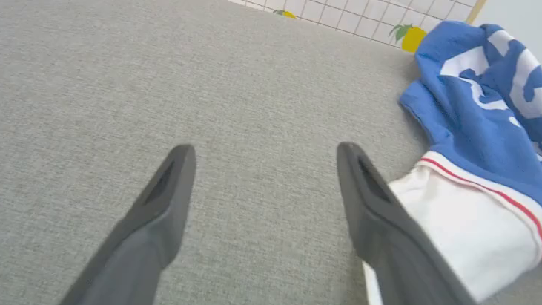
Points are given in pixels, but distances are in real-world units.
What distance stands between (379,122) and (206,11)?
8.51 inches

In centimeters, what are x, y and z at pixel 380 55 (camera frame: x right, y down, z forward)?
(12.4, -11.1, 40.6)

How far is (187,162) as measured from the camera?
96 millimetres

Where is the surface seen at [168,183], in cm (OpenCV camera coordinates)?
(-2.5, 0.7, 8.8)

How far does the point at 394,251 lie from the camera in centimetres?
7.5

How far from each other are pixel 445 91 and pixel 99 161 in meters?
0.283

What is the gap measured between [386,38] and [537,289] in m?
0.819

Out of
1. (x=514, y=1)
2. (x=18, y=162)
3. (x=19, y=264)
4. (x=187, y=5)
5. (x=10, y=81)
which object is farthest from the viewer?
(x=514, y=1)

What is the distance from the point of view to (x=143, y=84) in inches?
9.79

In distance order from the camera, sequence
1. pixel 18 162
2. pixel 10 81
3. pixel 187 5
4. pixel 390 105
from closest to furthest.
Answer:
1. pixel 18 162
2. pixel 10 81
3. pixel 390 105
4. pixel 187 5

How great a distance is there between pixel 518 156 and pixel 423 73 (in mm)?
124

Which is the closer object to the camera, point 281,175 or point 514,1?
point 281,175

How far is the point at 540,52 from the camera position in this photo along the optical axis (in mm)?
1081

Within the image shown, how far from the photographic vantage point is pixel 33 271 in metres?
0.151

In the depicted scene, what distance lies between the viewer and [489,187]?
0.216m

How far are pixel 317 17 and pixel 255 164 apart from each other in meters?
0.783

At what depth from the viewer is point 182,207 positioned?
0.089 metres

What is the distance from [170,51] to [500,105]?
0.285 meters

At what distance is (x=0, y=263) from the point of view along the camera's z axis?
5.89 inches

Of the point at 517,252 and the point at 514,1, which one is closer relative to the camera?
the point at 517,252

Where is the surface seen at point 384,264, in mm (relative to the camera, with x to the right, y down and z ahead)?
(24, 23, 78)

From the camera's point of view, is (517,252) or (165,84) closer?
(517,252)

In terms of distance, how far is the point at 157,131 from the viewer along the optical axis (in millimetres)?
220
